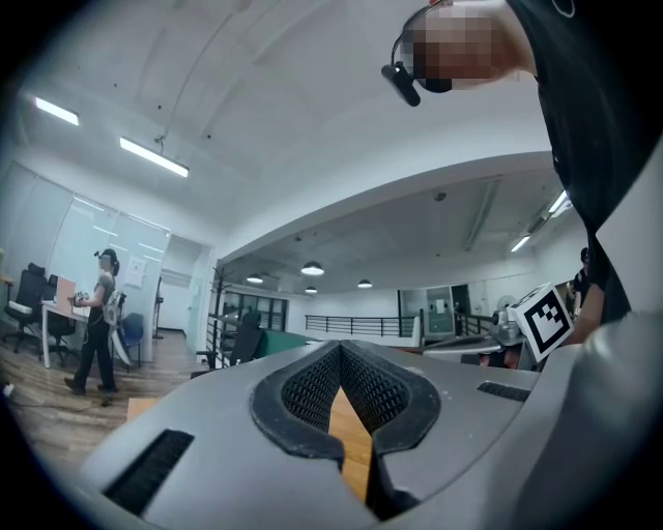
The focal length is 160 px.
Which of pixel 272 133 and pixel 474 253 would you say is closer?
pixel 272 133

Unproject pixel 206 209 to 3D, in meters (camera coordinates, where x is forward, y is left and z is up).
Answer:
(2.655, 2.728, 1.163)

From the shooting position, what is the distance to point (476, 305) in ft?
16.887

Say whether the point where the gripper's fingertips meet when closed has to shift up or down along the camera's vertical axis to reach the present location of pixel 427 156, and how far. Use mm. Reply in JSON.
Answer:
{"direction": "up", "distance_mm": 906}

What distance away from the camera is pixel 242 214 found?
280.1 centimetres

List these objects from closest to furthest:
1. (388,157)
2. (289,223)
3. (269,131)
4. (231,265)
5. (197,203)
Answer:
1. (388,157)
2. (289,223)
3. (269,131)
4. (197,203)
5. (231,265)

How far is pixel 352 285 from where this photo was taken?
6361 millimetres

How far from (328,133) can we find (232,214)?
107.99 inches

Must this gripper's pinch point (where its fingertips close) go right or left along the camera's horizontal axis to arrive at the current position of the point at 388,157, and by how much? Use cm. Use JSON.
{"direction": "right", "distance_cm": 45.8}

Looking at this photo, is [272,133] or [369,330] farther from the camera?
[369,330]

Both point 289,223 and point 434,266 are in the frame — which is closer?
point 289,223

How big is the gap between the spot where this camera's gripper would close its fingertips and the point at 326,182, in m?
1.729

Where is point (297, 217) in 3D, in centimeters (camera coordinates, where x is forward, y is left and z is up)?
(163.4, 41.7, 50.8)

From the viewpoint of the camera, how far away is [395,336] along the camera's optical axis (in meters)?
5.595

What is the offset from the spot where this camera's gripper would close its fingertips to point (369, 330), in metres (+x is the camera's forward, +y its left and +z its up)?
(5.767, -1.289, -2.562)

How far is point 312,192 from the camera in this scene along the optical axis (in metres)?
1.654

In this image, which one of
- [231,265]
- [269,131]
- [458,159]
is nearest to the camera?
[458,159]

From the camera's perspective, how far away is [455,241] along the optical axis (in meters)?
4.350

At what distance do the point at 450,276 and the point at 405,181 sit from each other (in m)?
5.957

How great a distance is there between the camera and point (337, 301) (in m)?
6.638

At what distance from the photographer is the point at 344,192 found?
136.2 cm

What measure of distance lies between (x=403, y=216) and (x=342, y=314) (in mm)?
4511

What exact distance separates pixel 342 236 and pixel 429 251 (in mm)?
3174

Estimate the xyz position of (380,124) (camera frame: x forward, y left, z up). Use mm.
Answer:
(1392, -499, 1587)

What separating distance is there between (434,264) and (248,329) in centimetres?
632.9

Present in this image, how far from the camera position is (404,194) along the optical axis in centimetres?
121.4

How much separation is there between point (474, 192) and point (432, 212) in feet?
3.501
